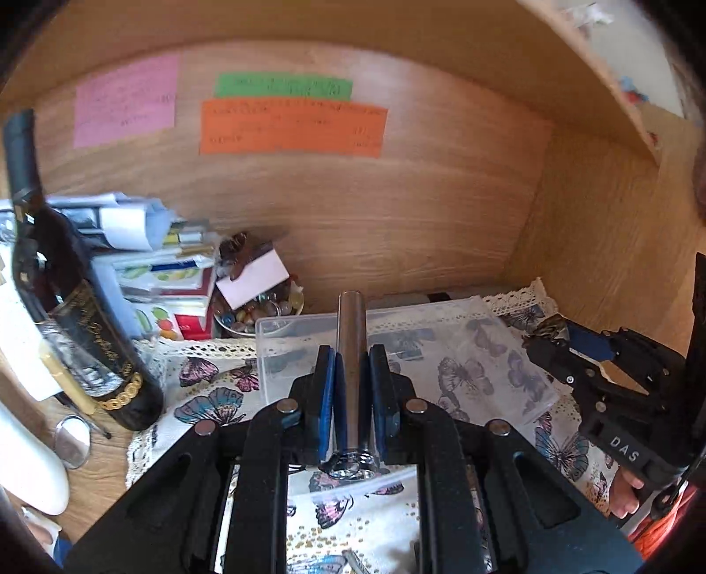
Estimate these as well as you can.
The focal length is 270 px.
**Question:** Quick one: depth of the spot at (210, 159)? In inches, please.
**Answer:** About 9.5 inches.

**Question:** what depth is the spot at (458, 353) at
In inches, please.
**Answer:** About 12.9 inches.

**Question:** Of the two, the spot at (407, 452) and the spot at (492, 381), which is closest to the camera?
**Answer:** The spot at (407, 452).

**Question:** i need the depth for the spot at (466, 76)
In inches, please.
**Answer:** About 9.2 inches.

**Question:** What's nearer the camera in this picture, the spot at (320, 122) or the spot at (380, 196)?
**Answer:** The spot at (320, 122).

